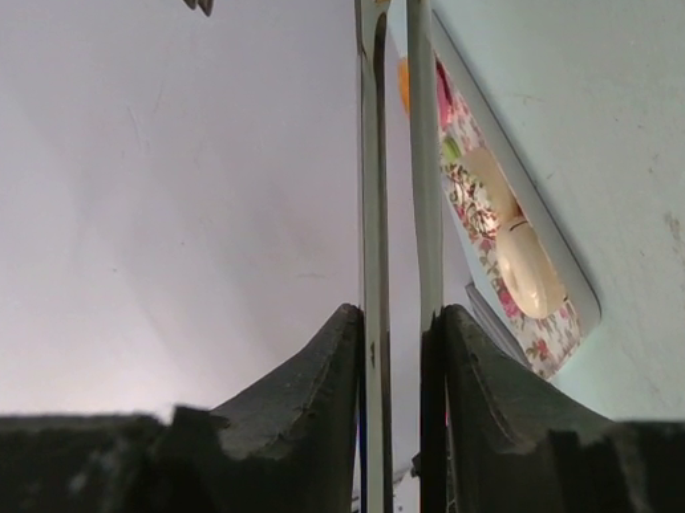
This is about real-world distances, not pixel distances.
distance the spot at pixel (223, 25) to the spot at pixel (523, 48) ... 50.7 cm
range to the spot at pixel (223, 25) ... 71.0 cm
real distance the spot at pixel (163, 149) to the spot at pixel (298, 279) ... 25.1 cm
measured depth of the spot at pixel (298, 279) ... 83.9 cm
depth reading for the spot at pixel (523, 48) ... 29.8 cm
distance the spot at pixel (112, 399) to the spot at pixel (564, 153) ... 78.5 cm
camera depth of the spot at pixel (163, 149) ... 75.7 cm
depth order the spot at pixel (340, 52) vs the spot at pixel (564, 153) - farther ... the spot at pixel (340, 52)
